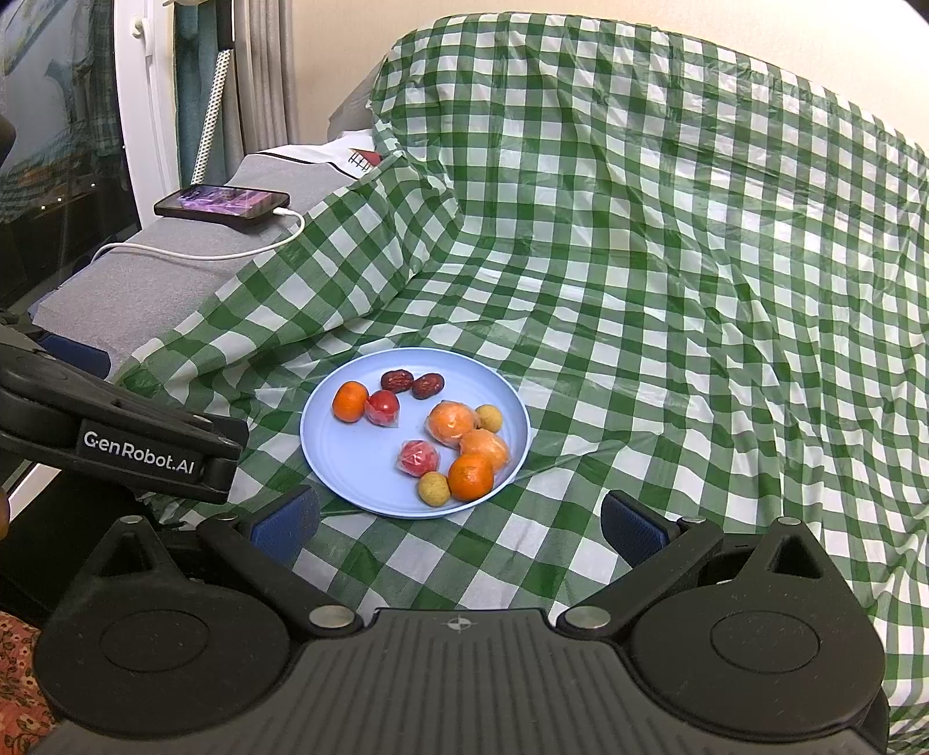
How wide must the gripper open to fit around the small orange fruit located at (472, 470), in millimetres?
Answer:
35 millimetres.
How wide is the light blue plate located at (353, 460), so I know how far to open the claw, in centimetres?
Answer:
19.6 centimetres.
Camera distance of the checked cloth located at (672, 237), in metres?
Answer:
0.552 metres.
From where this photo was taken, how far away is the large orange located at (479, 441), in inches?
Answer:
13.9 inches.
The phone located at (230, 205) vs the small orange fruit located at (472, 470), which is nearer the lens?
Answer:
The small orange fruit.
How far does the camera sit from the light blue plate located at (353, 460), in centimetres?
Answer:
36.0 centimetres.
